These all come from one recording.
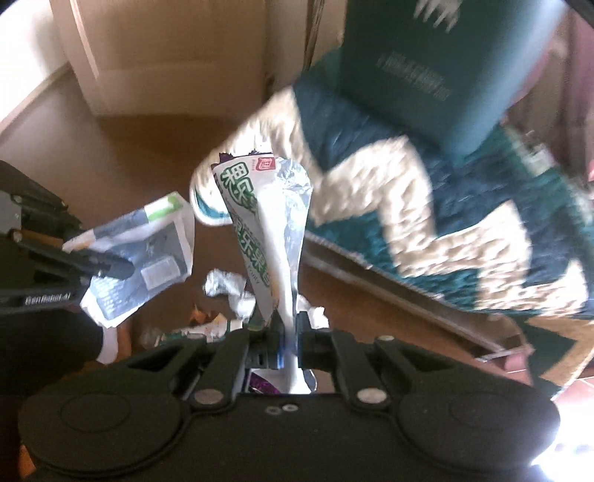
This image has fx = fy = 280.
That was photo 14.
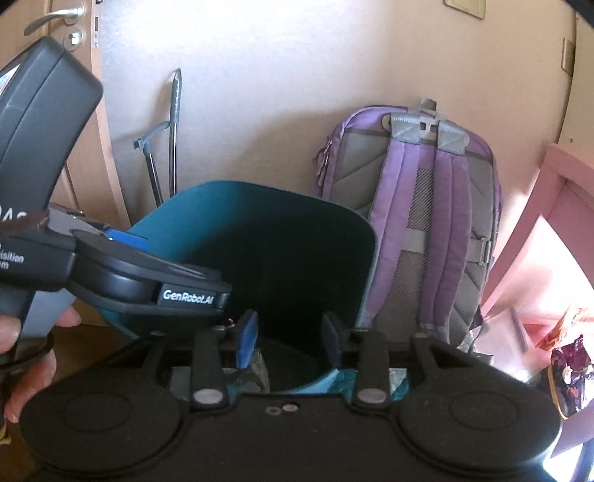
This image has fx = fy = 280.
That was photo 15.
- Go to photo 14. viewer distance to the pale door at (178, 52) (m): 0.605
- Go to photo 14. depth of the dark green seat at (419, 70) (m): 0.198
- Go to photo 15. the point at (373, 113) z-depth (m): 0.397
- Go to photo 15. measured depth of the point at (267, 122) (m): 0.493
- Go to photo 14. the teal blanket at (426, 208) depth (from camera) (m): 0.255
